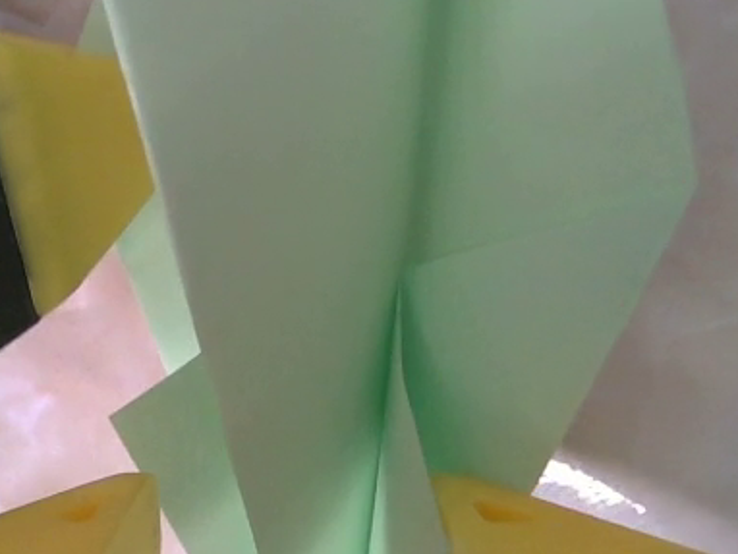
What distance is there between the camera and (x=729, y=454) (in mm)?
101

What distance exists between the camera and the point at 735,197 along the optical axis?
0.09 meters

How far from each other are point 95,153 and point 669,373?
0.08 m

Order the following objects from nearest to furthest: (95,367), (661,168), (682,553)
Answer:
(682,553) < (661,168) < (95,367)

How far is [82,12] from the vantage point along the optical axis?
121mm

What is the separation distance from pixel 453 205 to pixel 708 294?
33mm

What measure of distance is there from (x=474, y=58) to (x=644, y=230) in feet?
0.10

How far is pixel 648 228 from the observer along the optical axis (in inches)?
3.85

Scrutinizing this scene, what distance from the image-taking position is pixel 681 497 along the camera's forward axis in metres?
0.10

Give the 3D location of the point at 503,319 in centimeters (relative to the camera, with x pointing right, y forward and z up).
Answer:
(1.7, 10.3, -0.5)

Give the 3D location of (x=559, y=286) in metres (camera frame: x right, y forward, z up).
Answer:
(0.024, 0.102, -0.001)

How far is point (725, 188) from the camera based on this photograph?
9.4 centimetres

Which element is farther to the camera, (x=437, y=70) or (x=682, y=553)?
(x=437, y=70)

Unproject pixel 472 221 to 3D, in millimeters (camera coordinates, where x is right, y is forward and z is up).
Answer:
(14, 103, 8)

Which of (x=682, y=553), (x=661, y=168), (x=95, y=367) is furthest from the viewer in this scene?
(x=95, y=367)

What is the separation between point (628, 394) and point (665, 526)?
0.02 m

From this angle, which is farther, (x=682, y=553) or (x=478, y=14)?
(x=478, y=14)

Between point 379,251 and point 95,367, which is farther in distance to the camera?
point 95,367

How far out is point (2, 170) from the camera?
7.5cm

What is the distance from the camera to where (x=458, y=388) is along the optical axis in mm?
103

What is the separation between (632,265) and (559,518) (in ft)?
0.11

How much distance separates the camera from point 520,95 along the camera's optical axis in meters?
0.10

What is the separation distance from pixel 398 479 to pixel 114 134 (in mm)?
55
